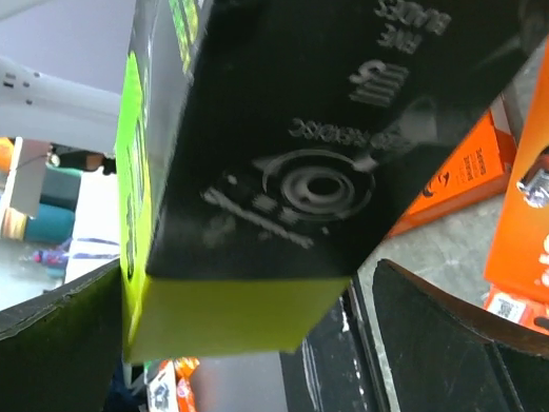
What distance is point (138, 280) from the camera at?
A) 2cm B) 5cm C) 9cm D) 1cm
C)
Given 10cm, is point (185, 28) nearer the camera than that?
A) No B) Yes
B)
Which is nearer to the camera, would you say: point (260, 293) or point (215, 171)?
A) point (215, 171) B) point (260, 293)
A)
